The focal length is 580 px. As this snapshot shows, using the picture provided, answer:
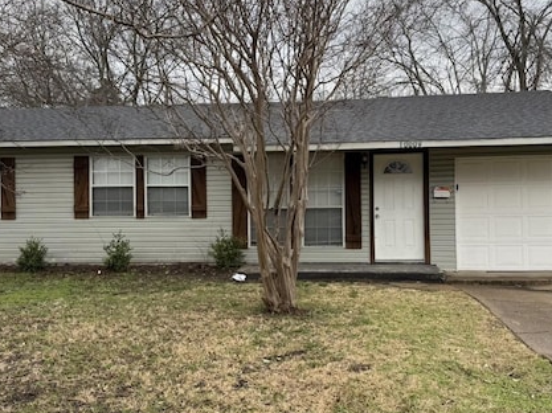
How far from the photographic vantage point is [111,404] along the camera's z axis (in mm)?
3966

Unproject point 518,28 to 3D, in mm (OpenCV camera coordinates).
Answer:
(8530, -6278, 20469)

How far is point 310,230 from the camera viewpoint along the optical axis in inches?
417

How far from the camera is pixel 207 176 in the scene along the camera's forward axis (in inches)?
428

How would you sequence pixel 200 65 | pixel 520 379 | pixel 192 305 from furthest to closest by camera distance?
pixel 192 305 > pixel 200 65 > pixel 520 379

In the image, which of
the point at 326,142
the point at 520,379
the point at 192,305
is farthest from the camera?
the point at 326,142

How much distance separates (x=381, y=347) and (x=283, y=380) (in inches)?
49.2

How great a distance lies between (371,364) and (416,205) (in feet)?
19.6

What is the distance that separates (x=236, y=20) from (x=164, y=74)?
4.29ft

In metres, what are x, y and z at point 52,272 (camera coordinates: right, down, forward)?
(-4.14, 1.21, 10.73)

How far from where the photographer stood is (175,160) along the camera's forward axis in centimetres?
1094

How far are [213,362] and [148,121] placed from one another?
734 centimetres

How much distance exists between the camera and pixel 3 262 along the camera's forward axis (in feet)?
36.8

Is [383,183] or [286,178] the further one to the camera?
[383,183]

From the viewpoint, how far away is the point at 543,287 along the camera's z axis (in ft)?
29.1

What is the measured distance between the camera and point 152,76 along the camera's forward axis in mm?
7079

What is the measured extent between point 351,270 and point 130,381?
18.8 feet

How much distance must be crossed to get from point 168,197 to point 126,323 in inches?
189

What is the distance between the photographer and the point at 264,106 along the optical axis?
6.41 meters

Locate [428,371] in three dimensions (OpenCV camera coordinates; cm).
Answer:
(118, 128, 457)

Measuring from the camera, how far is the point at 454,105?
11.3m

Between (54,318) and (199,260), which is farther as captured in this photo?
(199,260)
